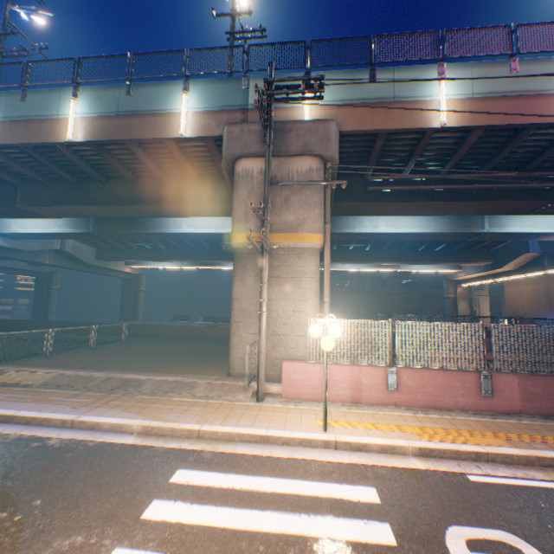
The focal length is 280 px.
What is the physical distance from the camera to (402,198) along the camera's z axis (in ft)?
44.4

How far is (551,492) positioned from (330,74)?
13.3 meters

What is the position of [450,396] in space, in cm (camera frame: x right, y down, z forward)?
(450, 309, 719)

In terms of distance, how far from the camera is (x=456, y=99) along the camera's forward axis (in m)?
10.3

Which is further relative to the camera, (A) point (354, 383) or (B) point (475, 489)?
(A) point (354, 383)

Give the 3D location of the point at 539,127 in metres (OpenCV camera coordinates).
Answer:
(9.91, -5.63, 10.45)

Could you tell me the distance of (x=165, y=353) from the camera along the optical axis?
44.0 feet

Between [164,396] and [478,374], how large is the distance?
839 cm

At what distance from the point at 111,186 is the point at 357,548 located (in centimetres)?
1772

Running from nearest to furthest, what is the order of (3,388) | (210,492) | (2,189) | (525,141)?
(210,492), (3,388), (525,141), (2,189)

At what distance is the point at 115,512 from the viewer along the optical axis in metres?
3.63

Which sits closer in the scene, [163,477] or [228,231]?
[163,477]

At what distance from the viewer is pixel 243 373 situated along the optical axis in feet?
30.5

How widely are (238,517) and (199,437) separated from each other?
2.34 m

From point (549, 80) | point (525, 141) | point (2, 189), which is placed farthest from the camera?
point (2, 189)

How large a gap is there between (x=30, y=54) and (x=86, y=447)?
18443mm

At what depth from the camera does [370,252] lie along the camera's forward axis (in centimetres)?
2978

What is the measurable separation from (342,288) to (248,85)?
42.4m

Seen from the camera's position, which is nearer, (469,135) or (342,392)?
(342,392)

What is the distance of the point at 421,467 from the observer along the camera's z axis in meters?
4.88

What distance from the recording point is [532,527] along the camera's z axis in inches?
141

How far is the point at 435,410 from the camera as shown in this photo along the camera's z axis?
7.03m

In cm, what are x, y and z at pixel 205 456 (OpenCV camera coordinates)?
(-130, 326, 504)
